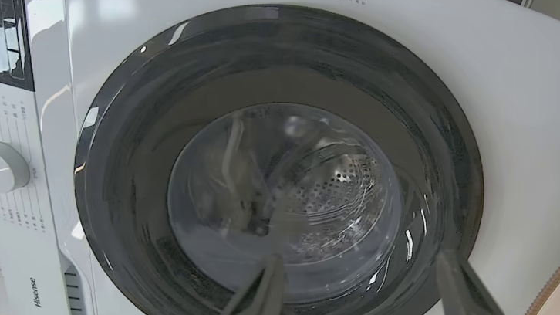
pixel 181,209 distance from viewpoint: 0.489 meters.
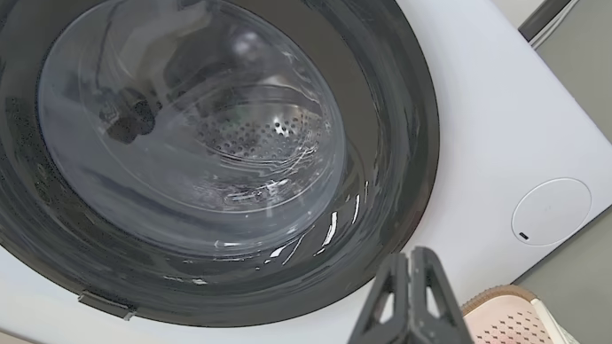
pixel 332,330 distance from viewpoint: 0.642 meters.
